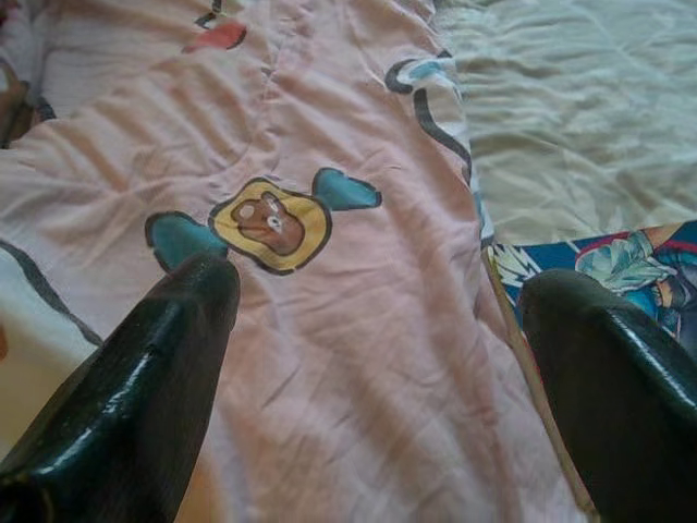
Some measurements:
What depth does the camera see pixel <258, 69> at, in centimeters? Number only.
33.4

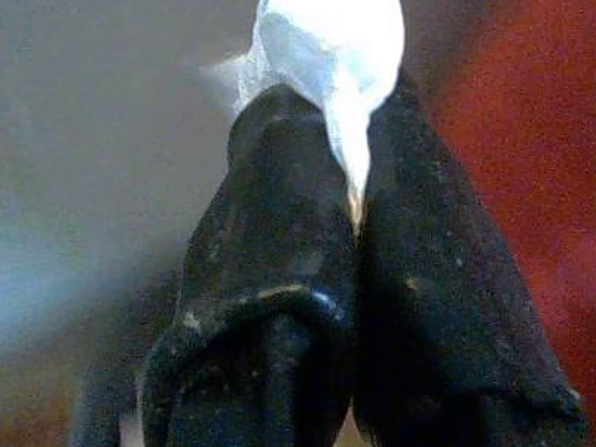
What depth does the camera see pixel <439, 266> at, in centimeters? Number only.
5.7

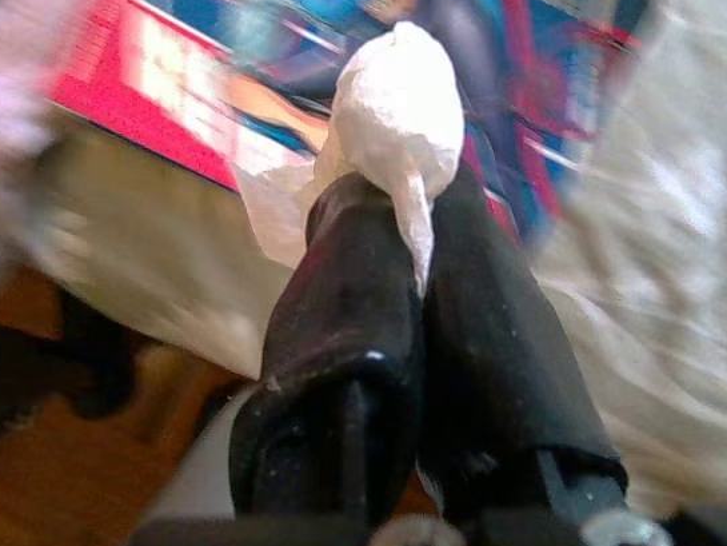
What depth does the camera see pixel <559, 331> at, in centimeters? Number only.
6.5

